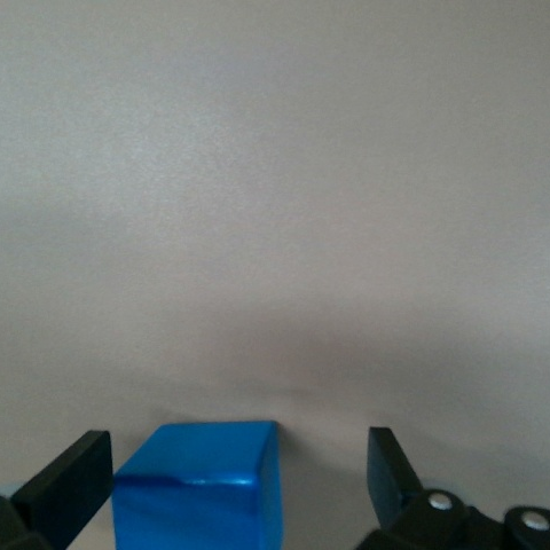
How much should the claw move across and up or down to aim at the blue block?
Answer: left 0.012m; down 0.002m
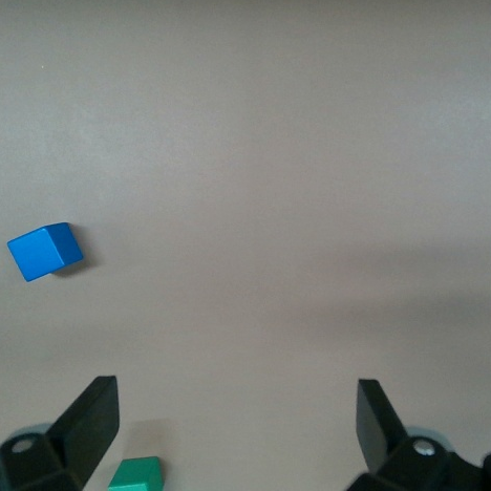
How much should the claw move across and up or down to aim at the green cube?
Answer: left 0.150m; down 0.273m
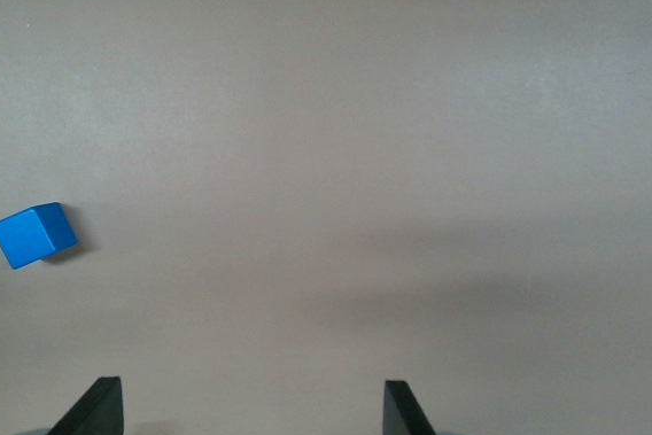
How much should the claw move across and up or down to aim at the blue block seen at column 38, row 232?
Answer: left 0.229m; up 0.025m
